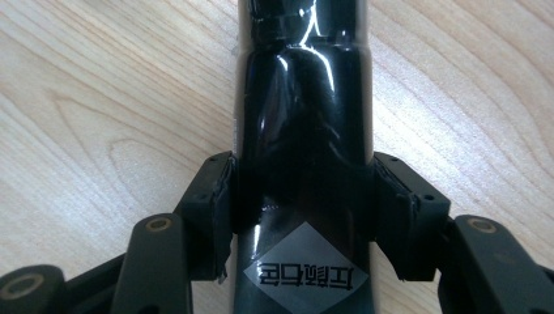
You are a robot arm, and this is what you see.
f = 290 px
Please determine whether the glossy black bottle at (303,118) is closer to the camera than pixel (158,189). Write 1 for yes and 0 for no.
1

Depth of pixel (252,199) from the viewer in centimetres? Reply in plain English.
It's 7.5 centimetres away.

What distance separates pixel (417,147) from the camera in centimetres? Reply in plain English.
Its depth is about 10.9 centimetres.

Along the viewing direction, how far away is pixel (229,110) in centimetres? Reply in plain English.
Approximately 11.0 centimetres.

